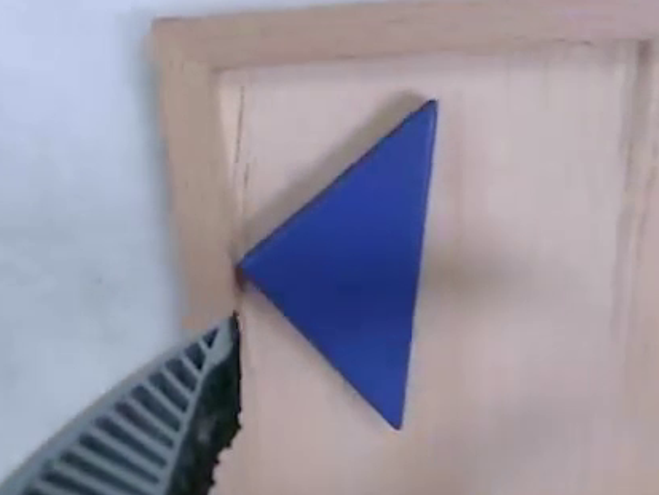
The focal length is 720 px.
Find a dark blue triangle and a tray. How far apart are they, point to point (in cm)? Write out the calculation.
Dark blue triangle: pixel (356, 264), depth ≈ 15.3 cm
Tray: pixel (192, 150), depth ≈ 14.9 cm
Difference in the image plane ≈ 4.2 cm
Depth difference = 15.3 - 14.9 = 0.4 cm
Distance = √(difference in the image plane² + depth difference²) = √(4.2² + 0.4²) = 4.2 cm
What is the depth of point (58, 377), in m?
0.165
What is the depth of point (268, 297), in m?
0.158
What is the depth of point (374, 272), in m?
0.153
